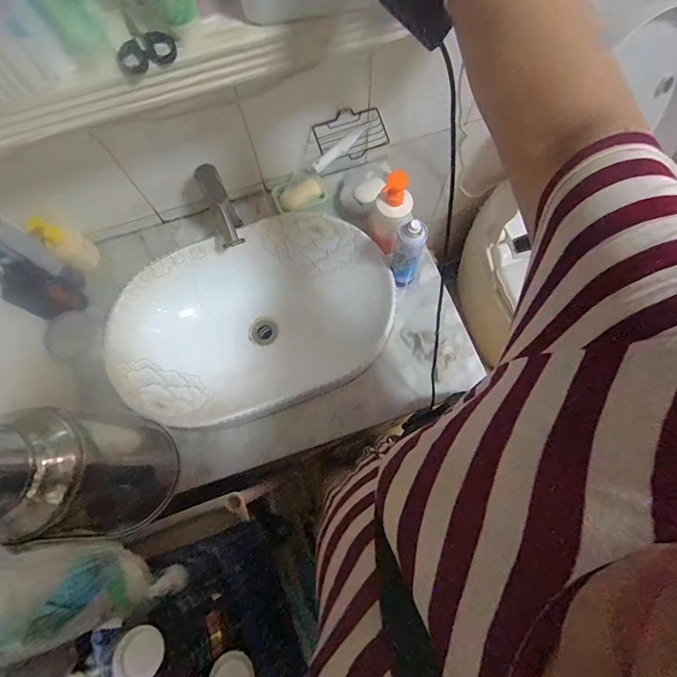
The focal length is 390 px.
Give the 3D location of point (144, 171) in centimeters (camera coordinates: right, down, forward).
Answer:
(-39.2, -33.6, 77.3)

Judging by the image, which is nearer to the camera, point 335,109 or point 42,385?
point 42,385

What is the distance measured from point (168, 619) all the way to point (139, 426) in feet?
1.058

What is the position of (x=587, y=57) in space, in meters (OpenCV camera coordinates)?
(0.170, -0.192, 0.266)

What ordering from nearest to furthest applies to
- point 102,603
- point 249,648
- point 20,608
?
point 20,608
point 102,603
point 249,648

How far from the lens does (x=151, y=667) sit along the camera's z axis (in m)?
0.451

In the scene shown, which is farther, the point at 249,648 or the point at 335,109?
the point at 335,109

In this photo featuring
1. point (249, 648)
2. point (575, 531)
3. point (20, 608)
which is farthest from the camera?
point (249, 648)

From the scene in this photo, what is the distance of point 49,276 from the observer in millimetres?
749

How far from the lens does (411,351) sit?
0.801m

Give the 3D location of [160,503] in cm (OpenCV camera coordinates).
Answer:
(-28.2, 26.0, 61.4)

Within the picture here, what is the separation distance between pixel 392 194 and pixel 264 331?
16.15 inches

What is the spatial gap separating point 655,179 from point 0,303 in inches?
34.86

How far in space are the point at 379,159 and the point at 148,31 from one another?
1.964 feet

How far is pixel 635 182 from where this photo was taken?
0.239 m

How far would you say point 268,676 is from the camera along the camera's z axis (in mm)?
542

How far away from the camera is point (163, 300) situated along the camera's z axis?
831 mm

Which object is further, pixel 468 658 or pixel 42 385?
pixel 42 385

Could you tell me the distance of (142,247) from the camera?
897mm

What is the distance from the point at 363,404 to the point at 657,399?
1.968 ft

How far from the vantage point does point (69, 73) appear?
1.450 feet

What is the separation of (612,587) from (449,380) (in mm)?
588

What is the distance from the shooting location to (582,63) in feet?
0.888
